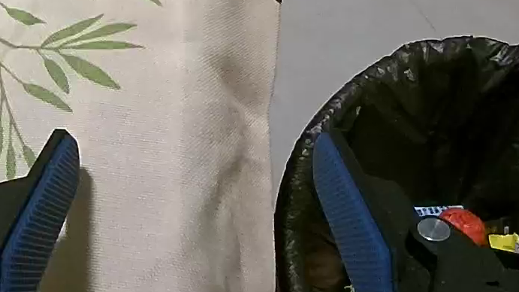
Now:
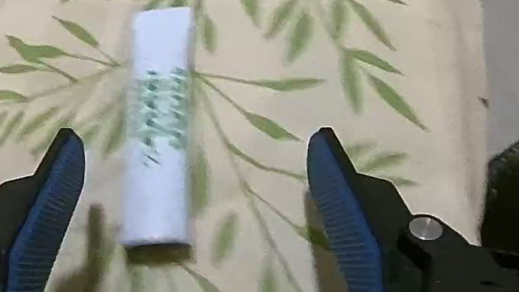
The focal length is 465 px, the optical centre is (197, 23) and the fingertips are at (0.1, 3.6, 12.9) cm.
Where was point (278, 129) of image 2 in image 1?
[31, 17]
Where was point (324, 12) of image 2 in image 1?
out of view
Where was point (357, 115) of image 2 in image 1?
out of view
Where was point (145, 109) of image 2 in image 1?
out of view
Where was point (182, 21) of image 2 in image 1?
out of view
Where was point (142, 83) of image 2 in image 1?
out of view
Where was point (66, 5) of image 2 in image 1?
out of view
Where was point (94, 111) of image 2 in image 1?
out of view
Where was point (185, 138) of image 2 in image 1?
out of view
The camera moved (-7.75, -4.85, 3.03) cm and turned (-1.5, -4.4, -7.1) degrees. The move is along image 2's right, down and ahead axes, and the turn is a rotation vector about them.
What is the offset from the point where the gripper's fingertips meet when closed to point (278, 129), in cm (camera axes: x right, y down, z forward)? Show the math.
Same point in image 1: (31, 17)
Lens distortion: small
Without the rotation = (31, 17) rotated by (1.5, 4.4, 7.1) degrees = (73, -13)
Disparity in x = 73 - 278 = -205 px
Pixels from centre = 73 - 197 = -124 px
Depth = (focal length * move right - pixels from centre * move ahead) / disparity = (465 * (-7.75) - (-124) * 3.03) / (-205) = (-3603.75 - (-375.72)) / (-205) = -3228.03 / (-205) = 15.7 cm
Right of the camera = (x - centre x) * depth / focal length = (278 - 197) * 15.7 / 465 = 2.7 cm
Down from the camera = (y - centre y) * depth / focal length = (129 - 23) * 15.7 / 465 = 3.6 cm
Offset = (right, down, depth) - fingertips = (2.7, 3.6, 15.7) - (0.1, 3.6, 12.9) = (2.6, 0.0, 2.8) cm
Between the fingers? no
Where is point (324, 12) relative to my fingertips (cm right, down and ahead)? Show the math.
Same point in image 1: out of view, so can't triangulate
Depth: about 17.9 cm
Right of the camera = (x - centre x) * depth / focal length = (324 - 197) * 17.9 / 465 = 4.9 cm
Down from the camera = (y - centre y) * depth / focal length = (12 - 23) * 17.9 / 465 = -0.4 cm
Offset = (right, down, depth) - fingertips = (4.9, -0.4, 17.9) - (0.1, 3.6, 12.9) = (4.8, -4.0, 5.0) cm
Between the fingers? no
